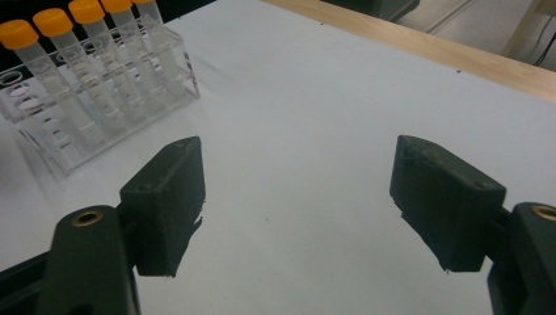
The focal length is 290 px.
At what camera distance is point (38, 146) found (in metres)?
0.238

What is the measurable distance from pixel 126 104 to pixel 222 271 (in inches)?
7.29

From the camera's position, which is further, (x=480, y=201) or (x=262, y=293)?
(x=262, y=293)

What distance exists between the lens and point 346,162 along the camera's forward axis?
0.254 metres

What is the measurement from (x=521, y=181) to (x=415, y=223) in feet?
0.676

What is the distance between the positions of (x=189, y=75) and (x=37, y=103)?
13.1cm

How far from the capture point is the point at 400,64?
345 mm

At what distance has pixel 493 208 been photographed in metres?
0.070

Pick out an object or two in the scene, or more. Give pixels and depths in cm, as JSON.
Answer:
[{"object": "tubes", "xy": [79, 59], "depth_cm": 23.0}]

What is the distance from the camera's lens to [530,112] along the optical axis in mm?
279

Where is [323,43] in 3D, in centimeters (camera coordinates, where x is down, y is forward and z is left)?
(-15.4, 38.5, -6.1)

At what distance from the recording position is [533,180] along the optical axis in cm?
22.9

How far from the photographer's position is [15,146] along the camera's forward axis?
11.39 inches

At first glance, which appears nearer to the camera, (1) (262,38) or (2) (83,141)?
(2) (83,141)

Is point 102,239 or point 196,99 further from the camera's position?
point 196,99

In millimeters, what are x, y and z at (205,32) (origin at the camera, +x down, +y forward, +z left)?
(-189, 429, 110)

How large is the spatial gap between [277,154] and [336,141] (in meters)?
0.058

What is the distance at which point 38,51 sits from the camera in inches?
8.15
